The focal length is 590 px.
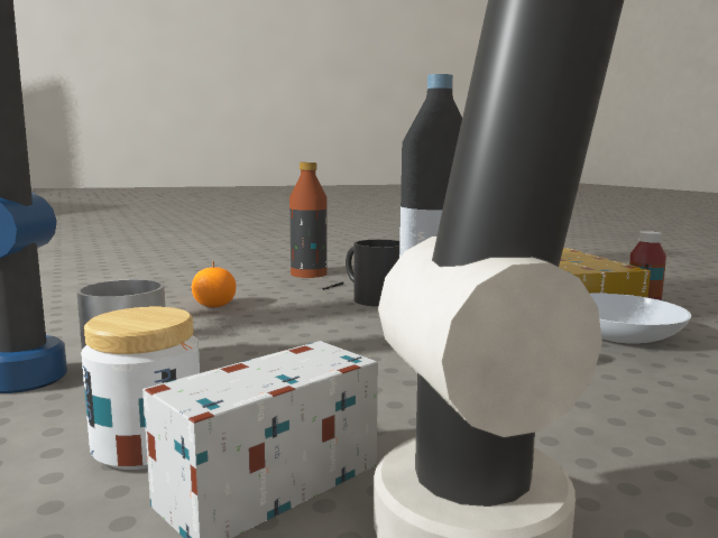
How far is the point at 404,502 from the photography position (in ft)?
1.04

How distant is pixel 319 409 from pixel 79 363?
1.200ft

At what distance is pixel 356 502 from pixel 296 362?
98mm

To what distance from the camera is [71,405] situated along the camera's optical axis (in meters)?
0.53

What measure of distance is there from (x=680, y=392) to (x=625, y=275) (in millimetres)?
296

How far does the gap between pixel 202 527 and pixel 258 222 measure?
1573mm

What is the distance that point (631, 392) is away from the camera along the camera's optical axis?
548mm

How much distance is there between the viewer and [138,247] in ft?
4.50

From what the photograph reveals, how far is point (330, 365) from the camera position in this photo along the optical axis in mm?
399

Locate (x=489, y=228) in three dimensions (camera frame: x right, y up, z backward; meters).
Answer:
(0.065, 0.020, -0.291)

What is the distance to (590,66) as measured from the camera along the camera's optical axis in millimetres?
282

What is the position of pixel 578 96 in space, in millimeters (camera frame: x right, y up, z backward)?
(107, 84, -282)

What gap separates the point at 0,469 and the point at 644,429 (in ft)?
1.59

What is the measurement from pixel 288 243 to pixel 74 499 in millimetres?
1073

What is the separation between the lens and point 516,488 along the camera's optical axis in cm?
31.7

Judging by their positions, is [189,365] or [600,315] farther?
[600,315]

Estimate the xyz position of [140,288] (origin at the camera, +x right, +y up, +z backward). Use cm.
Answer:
(-22.9, -2.1, -63.7)

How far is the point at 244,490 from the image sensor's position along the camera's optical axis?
1.135ft

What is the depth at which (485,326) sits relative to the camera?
0.28m
